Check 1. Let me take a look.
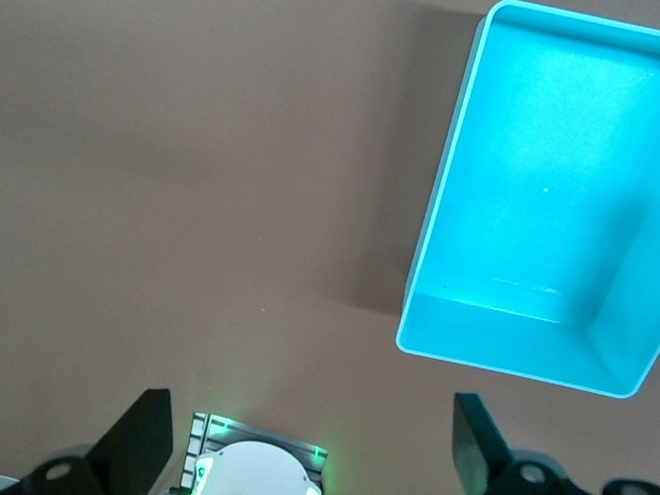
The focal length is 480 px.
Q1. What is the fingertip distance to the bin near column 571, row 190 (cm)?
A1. 41.9

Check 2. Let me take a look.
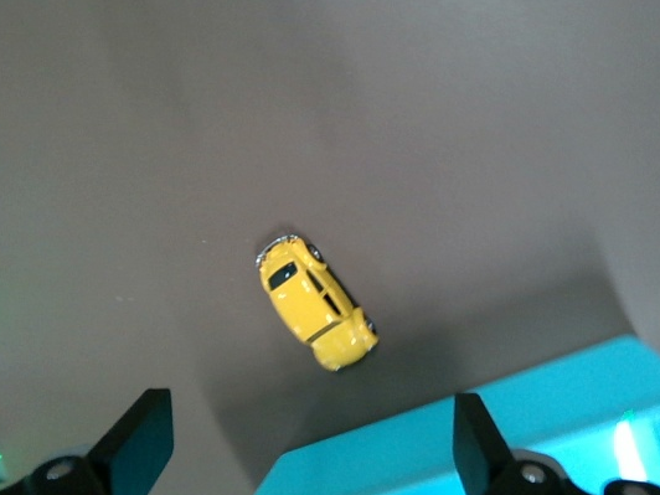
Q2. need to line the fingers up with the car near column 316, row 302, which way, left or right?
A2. left

